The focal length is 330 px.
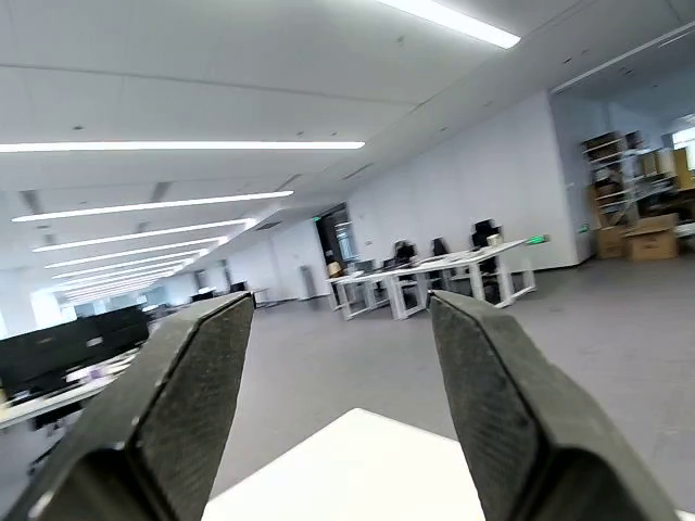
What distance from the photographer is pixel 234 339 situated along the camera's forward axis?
0.086 metres

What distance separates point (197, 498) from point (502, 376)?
0.063 metres

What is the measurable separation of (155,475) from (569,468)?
0.064m

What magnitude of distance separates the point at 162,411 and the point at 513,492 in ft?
0.203

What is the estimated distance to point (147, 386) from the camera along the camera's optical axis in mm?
58

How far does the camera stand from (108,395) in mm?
57

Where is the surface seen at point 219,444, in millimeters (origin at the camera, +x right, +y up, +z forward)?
(-28, -37, 75)

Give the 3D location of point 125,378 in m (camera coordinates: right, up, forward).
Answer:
(-0.039, -0.018, 0.060)

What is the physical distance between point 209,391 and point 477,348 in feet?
0.187

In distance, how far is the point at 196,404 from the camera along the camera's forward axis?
6.5 cm

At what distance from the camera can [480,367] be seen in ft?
0.219

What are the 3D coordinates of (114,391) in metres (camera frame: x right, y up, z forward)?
(-0.040, -0.019, 0.057)

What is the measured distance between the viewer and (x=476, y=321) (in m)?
0.070

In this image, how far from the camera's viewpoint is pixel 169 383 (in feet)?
0.193

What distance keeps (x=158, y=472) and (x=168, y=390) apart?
0.013 m

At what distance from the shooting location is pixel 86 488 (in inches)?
1.90

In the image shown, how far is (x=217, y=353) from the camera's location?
75 mm
